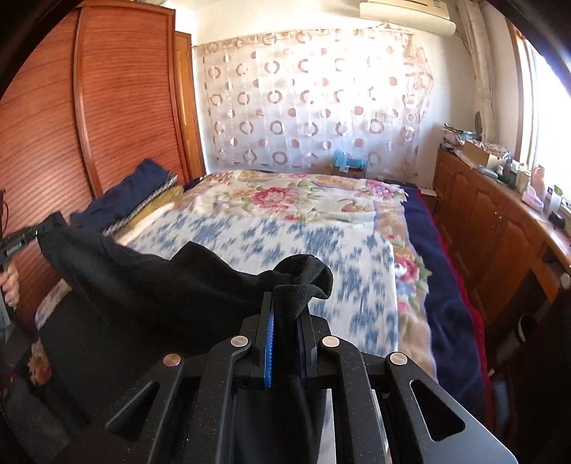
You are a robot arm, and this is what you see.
- With the spot at (285, 380) as zero, what's the depth of the spot at (225, 58)? Don't use digits.
- one hundred thirty-seven centimetres
- Quick one: how much further out is the spot at (412, 185) than the spot at (140, 101)? Don't use digits.
- eighty-one centimetres
- From this vantage point, how far off is the spot at (183, 283)? Don't use digits.
- sixteen centimetres
- What depth would a depth sensor at the camera report for the spot at (137, 217)? Don't use digits.
- forty-two centimetres
- What's the range from the camera to the spot at (404, 135)? Don't use digits.
- one hundred fifty-one centimetres
